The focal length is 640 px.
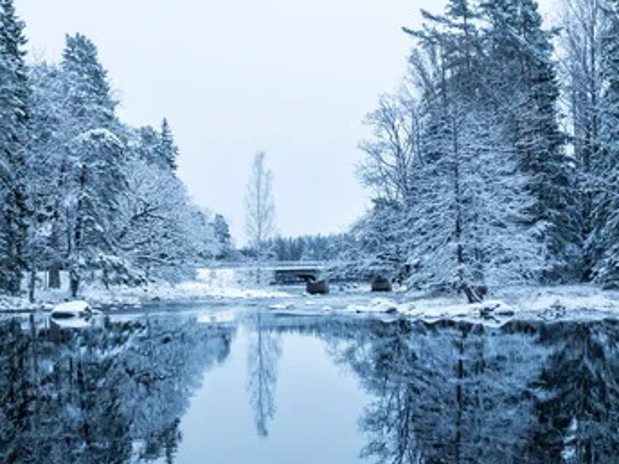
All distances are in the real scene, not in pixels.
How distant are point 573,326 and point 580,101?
1998 cm

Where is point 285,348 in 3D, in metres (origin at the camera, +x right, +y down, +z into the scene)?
(-0.70, 3.31, 17.76)

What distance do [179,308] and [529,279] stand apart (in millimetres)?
19683

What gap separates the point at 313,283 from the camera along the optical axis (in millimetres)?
55547

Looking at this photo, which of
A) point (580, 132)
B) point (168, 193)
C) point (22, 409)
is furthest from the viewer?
point (168, 193)

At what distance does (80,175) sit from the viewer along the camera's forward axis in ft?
129

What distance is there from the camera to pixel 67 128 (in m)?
39.6

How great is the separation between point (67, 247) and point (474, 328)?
2691cm

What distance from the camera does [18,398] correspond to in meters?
9.89

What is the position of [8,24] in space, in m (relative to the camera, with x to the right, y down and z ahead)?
(-19.71, -13.46, 41.81)

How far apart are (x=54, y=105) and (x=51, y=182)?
615 centimetres

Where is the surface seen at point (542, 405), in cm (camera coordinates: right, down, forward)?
(345, 260, 946)

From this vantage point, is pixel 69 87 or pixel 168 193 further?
pixel 168 193

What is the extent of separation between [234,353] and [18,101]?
28796mm

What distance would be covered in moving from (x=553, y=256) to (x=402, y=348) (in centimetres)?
2100

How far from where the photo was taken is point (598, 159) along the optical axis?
34.8 meters

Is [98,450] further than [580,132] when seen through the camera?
No

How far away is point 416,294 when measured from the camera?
3829 centimetres

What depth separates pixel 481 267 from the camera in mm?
29262

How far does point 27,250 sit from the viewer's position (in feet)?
122

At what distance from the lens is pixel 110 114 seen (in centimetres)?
4309

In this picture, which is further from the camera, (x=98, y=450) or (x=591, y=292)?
(x=591, y=292)

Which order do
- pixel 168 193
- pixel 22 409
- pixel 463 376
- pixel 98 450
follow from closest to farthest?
pixel 98 450
pixel 22 409
pixel 463 376
pixel 168 193
